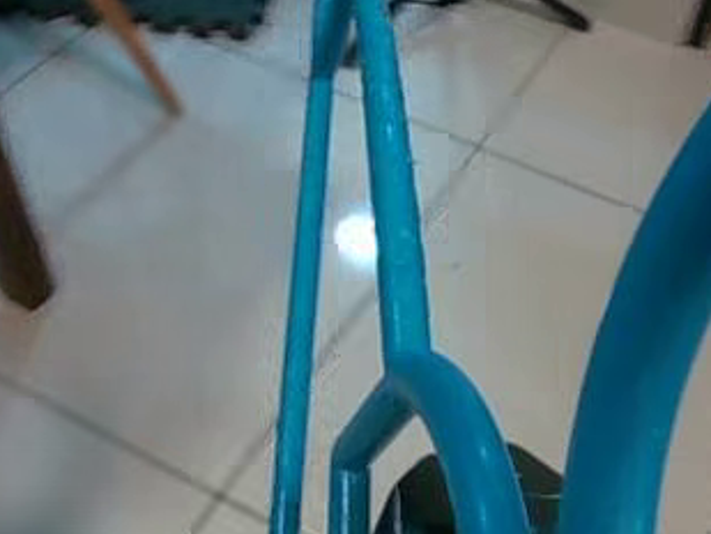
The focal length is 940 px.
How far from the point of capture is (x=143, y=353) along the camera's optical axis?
0.934 metres

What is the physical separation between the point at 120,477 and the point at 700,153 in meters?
0.848

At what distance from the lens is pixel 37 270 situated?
3.117ft

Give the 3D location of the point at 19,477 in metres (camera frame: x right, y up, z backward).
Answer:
(-0.300, -0.190, -0.849)

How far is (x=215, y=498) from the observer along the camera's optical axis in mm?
834

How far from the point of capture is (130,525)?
2.680 feet

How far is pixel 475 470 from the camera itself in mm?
73

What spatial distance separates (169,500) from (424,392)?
0.790m

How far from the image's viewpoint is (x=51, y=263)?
1012mm

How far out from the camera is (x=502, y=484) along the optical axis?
72mm

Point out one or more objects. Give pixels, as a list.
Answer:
- blue plastic hanger (438, 378)

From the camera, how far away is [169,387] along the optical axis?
2.977ft

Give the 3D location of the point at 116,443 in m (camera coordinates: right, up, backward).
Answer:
(-0.219, -0.163, -0.869)
